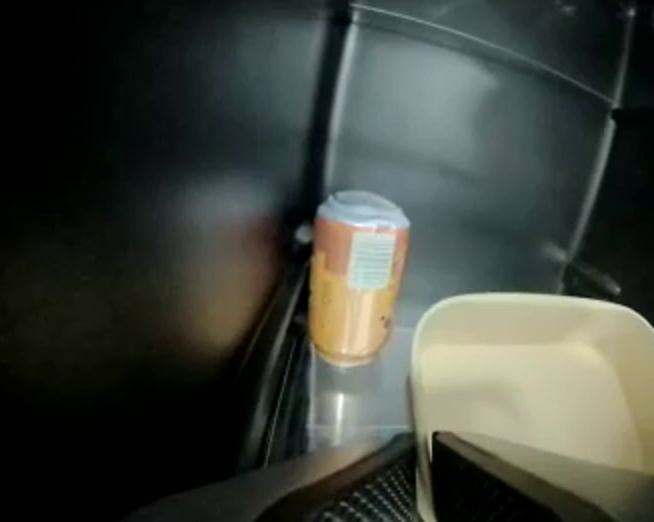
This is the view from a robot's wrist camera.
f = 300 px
* **greater camera distance (the point at (461, 131), the point at (477, 341)):** point at (461, 131)
* **cream container position in the image:** (543, 387)
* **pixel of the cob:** not in frame
* **the point at (375, 175) depth from viewpoint (cm):** 25.9
